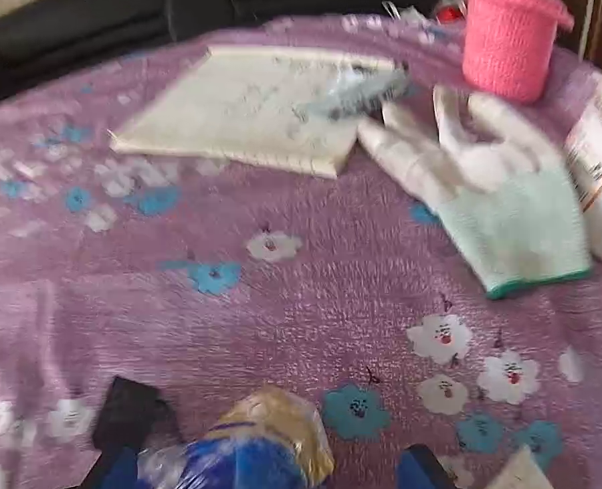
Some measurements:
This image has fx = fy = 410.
Operator: Compare the depth of the pink-sleeved bottle seen at x=511, y=30 and the white glove seen at x=494, y=190; which is closer to the camera?
Robot: white glove
Operator: closer one? point x=347, y=258 / point x=459, y=7
Robot: point x=347, y=258
Operator: Looking at this photo, is point x=431, y=84 or point x=285, y=302 farther from where the picture was taken?
Robot: point x=431, y=84
Operator: What's the distance from my viewpoint to point x=323, y=261? Use mm. A rough figure will do. Just the number.
Robot: 205
Operator: What depth would a depth sensor at the camera report for point x=449, y=357? Use mm. A rough figure will do. Just the number.
Robot: 165
Operator: Give me the depth of point x=249, y=85. Use mm. A rough figure will do. Just the number.
Robot: 341
Operator: Let me check the distance from the pink-sleeved bottle seen at x=511, y=30 to point x=249, y=85. Use mm. A rough figure will do. Just the number.
Robot: 225
